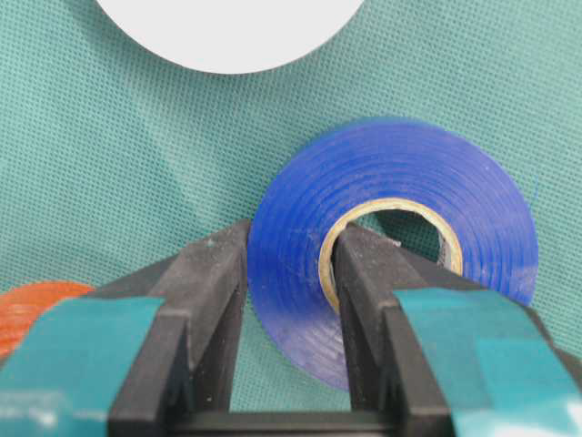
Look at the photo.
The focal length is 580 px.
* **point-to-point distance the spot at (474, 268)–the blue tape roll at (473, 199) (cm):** 1.8
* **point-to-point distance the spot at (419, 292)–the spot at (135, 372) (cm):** 4.9
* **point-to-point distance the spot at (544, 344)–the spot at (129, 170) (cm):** 11.8
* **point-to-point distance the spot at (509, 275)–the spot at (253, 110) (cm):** 8.0
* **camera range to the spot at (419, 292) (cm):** 10.0
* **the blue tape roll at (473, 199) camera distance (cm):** 14.2
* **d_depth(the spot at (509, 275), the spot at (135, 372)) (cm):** 6.4
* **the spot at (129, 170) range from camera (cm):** 16.6
